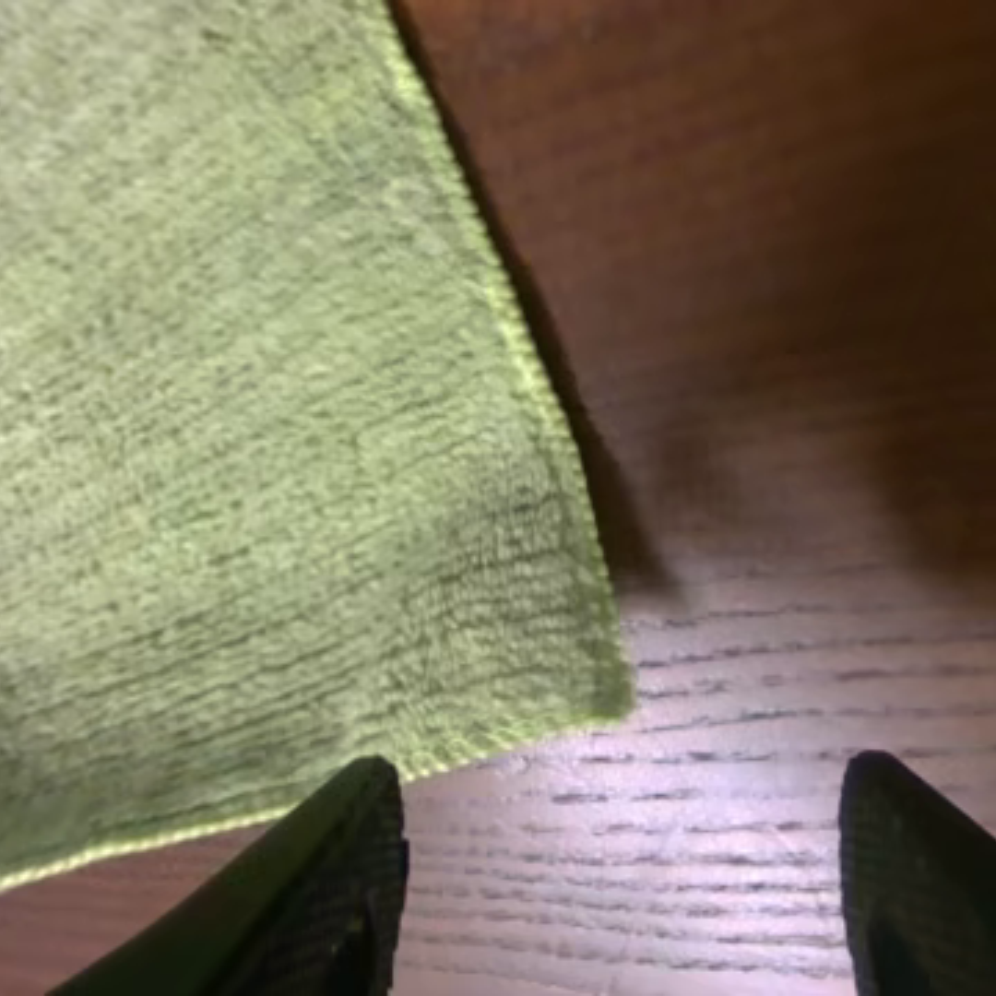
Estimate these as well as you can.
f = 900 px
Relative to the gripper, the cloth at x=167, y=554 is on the left.
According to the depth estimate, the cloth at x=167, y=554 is 15.7 cm from the camera.
